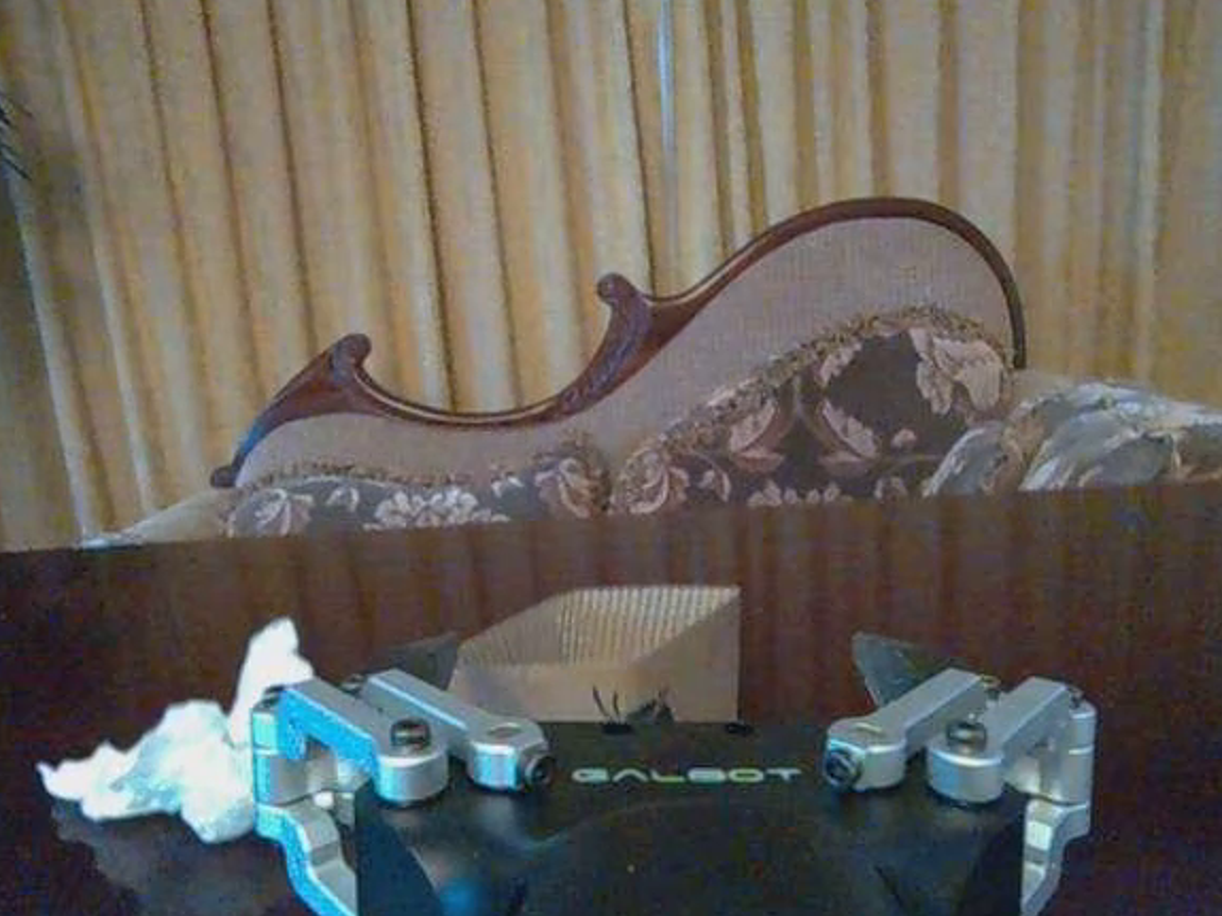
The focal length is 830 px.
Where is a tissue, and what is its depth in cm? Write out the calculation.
Position in the image: (183, 759)
Opposite edges: (170, 706), (247, 831)
Size in pixels = sqrt((247 - 170)^2 + (831 - 706)^2) = 147 px
True size ≈ 4.5 cm
Depth = focal length * true size / size in pixels = 830 * 4.5 / 147 = 25.4 cm
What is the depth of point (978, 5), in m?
2.023
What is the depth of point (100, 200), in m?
2.206
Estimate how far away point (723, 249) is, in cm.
215.9
